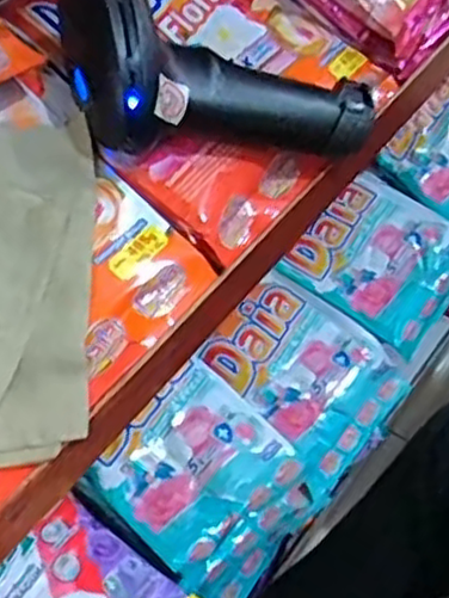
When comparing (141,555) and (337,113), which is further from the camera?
(141,555)

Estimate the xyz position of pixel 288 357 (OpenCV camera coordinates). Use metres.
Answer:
(0.061, 0.056, 0.776)

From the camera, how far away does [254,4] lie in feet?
1.54

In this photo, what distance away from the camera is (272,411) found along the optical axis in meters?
0.75

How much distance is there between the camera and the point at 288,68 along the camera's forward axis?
17.85 inches

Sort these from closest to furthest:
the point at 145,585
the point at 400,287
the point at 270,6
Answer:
1. the point at 270,6
2. the point at 145,585
3. the point at 400,287

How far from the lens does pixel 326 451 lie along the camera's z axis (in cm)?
73.4

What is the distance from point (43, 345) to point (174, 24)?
211 millimetres

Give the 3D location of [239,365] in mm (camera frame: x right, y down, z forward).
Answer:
(13, 64, 776)

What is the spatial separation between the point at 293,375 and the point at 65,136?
0.43m

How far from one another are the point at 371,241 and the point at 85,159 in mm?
504

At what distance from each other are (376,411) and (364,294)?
0.386ft

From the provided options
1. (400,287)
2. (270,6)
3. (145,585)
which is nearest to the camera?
(270,6)

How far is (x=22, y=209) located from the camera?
0.36 metres

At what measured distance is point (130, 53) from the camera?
14.20 inches

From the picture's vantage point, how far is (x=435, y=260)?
0.82 meters

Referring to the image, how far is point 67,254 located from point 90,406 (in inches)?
2.82

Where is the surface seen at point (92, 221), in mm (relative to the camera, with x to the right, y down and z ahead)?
(-63, -37, 375)

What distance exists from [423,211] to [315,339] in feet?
0.63

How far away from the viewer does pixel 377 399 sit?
76.8cm

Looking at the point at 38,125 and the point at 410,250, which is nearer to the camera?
the point at 38,125

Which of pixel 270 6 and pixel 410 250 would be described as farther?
pixel 410 250

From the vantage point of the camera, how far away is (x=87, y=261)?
36.8 centimetres
